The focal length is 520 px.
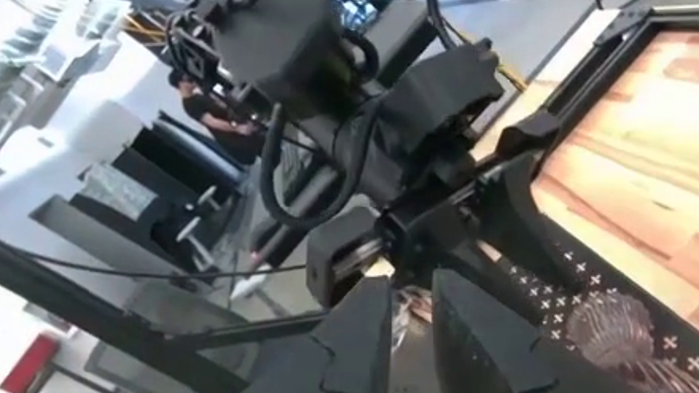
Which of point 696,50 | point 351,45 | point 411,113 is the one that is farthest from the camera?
point 696,50

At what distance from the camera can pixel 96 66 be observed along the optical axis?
16.282 feet

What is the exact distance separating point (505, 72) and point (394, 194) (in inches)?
44.17

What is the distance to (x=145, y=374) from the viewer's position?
192.3cm

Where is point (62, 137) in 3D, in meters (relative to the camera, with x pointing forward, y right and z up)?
(4.894, -2.667, 0.548)

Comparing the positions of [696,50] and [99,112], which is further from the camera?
[99,112]

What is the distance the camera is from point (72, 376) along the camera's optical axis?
5.20 m

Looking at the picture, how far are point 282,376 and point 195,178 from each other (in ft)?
16.34

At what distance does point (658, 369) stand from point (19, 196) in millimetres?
5529

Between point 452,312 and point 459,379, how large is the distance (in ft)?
0.04

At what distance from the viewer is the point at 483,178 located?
29.9cm

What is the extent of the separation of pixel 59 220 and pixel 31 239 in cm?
32.2

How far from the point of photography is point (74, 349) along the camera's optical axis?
521.5cm

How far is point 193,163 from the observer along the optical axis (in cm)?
486.2

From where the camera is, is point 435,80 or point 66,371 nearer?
point 435,80

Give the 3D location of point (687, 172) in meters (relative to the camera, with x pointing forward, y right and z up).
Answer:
(0.473, 0.317, 0.022)

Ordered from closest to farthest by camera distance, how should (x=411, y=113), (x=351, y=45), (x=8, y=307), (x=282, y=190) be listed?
1. (x=411, y=113)
2. (x=351, y=45)
3. (x=282, y=190)
4. (x=8, y=307)

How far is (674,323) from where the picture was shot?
24.6 centimetres

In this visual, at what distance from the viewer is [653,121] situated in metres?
0.55

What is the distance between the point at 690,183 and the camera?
1.514ft

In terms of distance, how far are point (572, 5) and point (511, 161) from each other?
9.814 feet

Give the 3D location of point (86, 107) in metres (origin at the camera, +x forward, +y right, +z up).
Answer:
(4.942, -2.467, 0.838)

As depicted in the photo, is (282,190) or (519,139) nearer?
(519,139)
